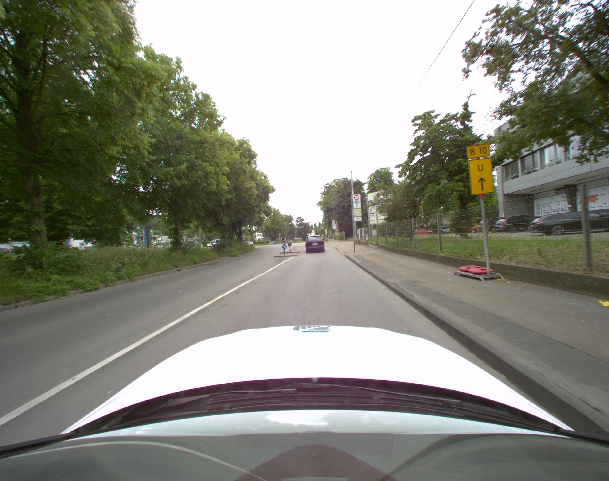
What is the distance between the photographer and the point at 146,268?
11.2 m

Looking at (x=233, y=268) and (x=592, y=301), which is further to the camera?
(x=233, y=268)

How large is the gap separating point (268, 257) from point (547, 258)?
16106 mm

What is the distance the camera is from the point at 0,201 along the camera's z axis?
704 inches

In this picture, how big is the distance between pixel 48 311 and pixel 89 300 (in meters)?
0.98

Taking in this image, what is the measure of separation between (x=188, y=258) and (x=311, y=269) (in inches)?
348

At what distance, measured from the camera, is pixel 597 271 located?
4080 mm

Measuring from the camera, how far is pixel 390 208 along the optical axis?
14.9 metres

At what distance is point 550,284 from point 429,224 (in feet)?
18.3

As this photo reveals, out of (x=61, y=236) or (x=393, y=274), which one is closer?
(x=393, y=274)

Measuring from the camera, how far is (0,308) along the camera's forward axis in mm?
5717

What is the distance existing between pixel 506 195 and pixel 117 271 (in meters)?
37.1

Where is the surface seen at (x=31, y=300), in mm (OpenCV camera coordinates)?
(-7691, 1680, 6312)

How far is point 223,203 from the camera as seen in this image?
20880mm

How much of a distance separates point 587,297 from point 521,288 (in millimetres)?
951

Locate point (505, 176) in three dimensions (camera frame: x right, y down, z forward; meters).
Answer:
(23.68, -7.45, 27.40)

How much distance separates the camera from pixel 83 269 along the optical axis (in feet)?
30.0

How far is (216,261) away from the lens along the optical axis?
17.7 meters

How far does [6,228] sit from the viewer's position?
1735 centimetres

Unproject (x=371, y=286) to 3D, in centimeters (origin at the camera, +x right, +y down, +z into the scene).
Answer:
(190, 142, 691)

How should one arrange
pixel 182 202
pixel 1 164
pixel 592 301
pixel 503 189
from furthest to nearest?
pixel 503 189 > pixel 182 202 > pixel 1 164 > pixel 592 301

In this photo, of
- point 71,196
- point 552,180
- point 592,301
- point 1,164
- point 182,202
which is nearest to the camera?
point 592,301

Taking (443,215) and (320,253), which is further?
(320,253)
